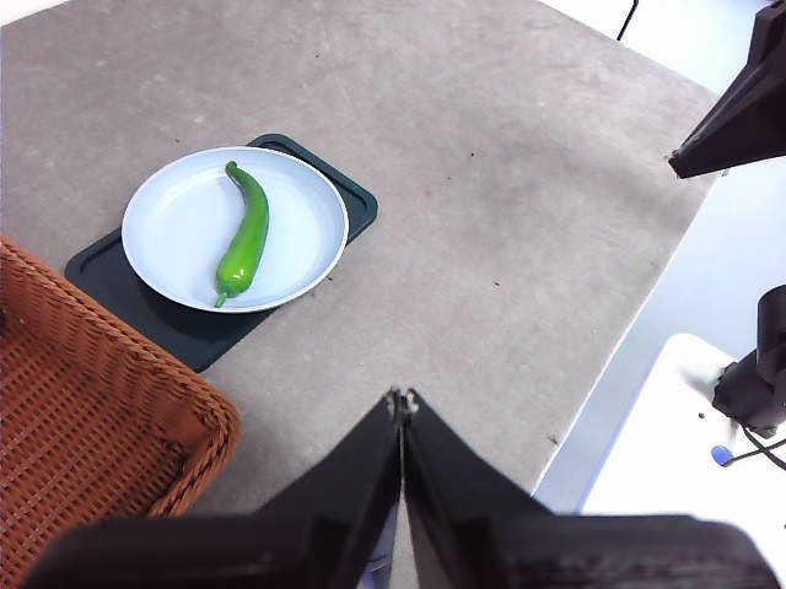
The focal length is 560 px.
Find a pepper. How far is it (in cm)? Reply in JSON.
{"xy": [238, 264], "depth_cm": 49.3}
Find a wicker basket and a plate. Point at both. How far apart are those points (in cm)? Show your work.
Wicker basket: at (113, 430), depth ≈ 41.8 cm
Plate: at (184, 215), depth ≈ 54.4 cm
Gap in the image plane ≈ 17.9 cm
Depth gap = 54.4 − 41.8 = 12.6 cm
Distance = √(gap in the image plane² + depth gap²) = √(17.9² + 12.6²) = 21.9 cm
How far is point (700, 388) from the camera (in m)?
0.52
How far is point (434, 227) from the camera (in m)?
0.59
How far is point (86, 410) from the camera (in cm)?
41.9
